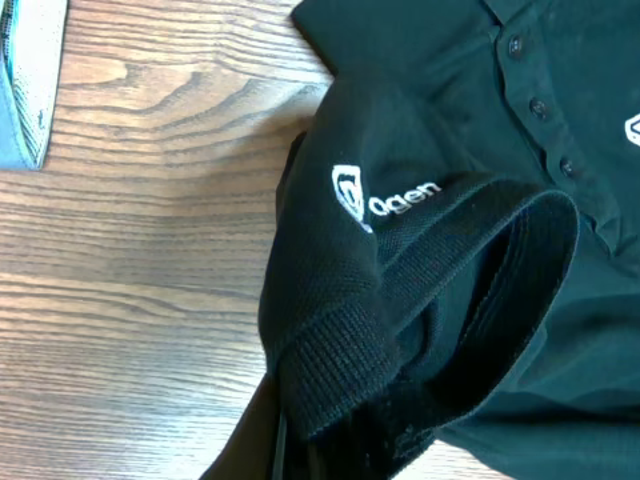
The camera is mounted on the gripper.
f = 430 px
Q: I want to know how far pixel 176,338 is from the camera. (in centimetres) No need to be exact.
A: about 25 centimetres
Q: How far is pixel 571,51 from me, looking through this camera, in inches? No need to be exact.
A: about 10 inches
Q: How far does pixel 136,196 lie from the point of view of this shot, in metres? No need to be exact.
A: about 0.24 metres
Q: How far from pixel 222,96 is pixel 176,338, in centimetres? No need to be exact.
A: about 14 centimetres
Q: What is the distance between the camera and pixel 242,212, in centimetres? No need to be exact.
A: about 24 centimetres
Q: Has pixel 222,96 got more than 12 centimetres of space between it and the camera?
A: yes
